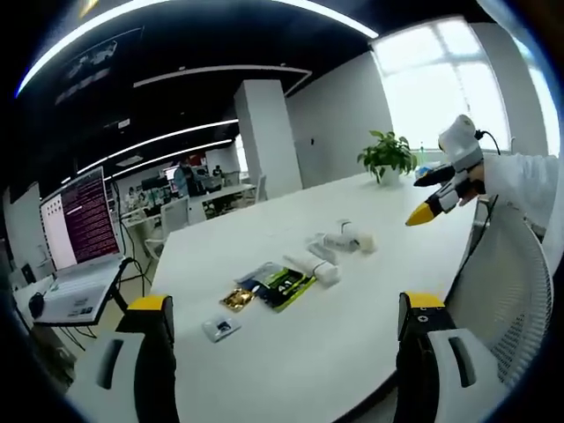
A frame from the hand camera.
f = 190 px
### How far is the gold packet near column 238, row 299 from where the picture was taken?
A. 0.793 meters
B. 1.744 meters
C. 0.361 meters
C. 0.361 meters

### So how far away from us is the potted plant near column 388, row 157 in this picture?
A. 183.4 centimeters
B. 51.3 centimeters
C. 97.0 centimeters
C. 97.0 centimeters

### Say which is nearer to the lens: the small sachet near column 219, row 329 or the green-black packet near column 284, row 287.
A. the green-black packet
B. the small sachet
B. the small sachet

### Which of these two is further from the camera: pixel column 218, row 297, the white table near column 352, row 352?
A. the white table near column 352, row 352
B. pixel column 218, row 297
B. pixel column 218, row 297

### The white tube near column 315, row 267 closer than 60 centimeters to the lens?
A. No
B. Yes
B. Yes

